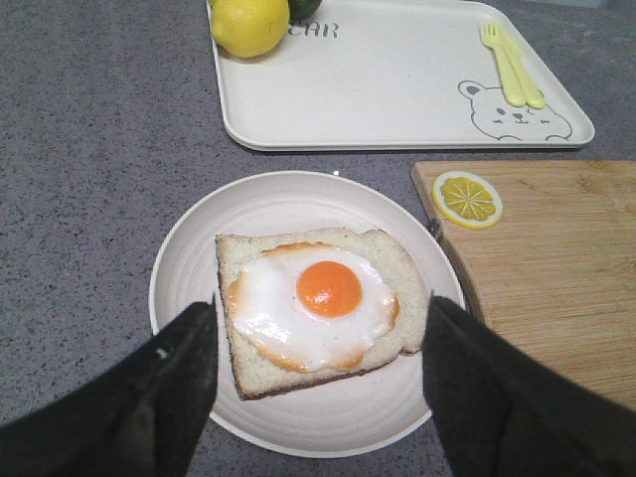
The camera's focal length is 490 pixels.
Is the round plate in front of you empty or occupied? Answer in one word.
Occupied
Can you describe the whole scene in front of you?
A round white plate holding a slice of bread topped with a fried egg sits on a dark speckled surface, with your two dark gripper fingers at the near edge. Behind it is a white tray with a bear drawing, a yellow fork and another yellow utensil, with a yellow fruit-like object at its left end. To the right is a wooden board with a lemon slice on it.
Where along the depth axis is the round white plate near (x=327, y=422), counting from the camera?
About 27.7 cm
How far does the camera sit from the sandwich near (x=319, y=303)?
About 30.0 cm
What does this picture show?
It shows your gripper over a plate with a fried egg on bread, next to a white tray and a wooden board with a lemon slice.
